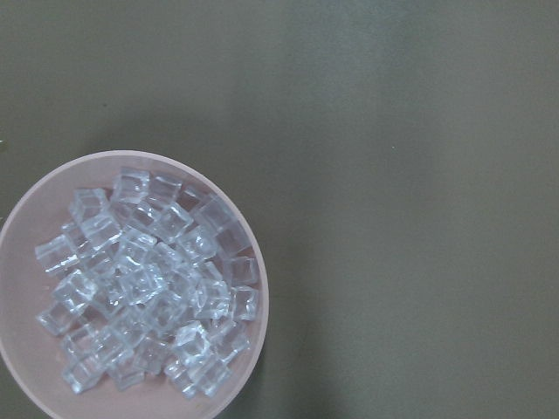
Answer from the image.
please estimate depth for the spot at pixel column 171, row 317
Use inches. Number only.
12.2
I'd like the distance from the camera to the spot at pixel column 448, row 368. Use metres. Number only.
0.346
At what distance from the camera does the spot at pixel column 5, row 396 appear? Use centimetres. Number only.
38.2
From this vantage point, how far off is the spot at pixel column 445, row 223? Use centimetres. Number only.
34.6
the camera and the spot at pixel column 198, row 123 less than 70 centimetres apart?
Yep
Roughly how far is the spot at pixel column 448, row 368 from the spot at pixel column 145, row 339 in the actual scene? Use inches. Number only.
10.0
